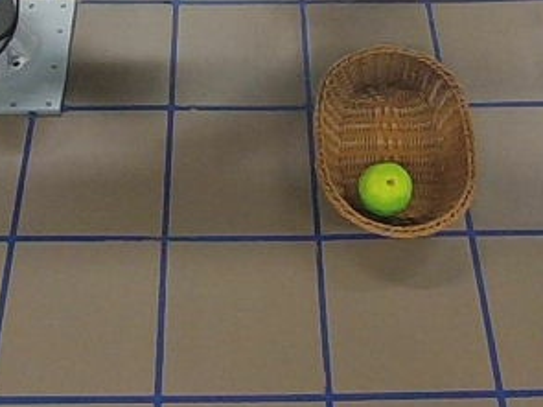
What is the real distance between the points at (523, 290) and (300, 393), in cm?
36.9
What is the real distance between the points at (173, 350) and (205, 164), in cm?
30.3
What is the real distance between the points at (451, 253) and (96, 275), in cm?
54.5
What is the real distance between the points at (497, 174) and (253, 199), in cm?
40.4
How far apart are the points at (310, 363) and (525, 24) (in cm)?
74.8
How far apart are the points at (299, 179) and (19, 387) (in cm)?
52.1
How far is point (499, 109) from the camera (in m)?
1.18
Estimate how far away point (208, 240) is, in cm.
106.0
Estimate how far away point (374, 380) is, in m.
0.95
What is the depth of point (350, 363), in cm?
96.8
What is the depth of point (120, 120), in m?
1.17
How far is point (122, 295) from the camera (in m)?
1.02
